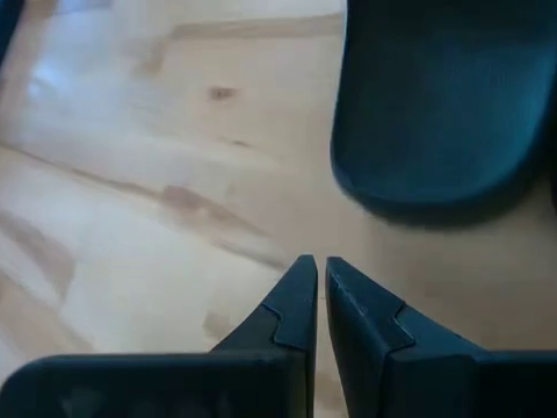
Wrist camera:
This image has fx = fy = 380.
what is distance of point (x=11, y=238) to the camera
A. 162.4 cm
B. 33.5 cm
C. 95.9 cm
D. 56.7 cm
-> B.
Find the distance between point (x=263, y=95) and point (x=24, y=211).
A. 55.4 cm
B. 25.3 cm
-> B.
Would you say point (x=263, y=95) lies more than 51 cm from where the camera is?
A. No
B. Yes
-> A.
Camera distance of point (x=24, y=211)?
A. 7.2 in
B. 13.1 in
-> B.
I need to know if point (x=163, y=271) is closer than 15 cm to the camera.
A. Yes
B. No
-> B.
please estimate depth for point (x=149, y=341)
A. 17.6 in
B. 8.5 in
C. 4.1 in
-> B.
